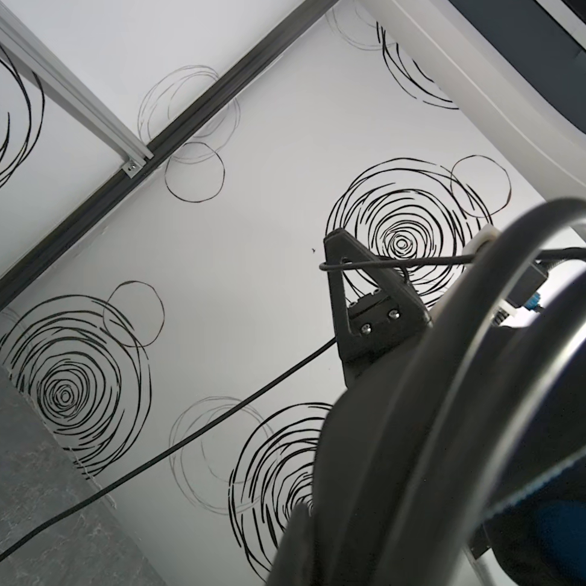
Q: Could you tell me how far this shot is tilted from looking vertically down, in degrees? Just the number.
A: 89
